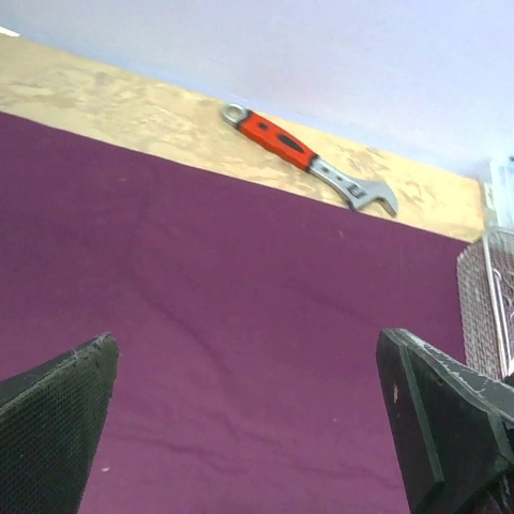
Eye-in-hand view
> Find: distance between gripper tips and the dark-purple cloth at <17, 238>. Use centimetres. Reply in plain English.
The gap between the jaw tips and the dark-purple cloth at <17, 238> is about 38.2 centimetres.
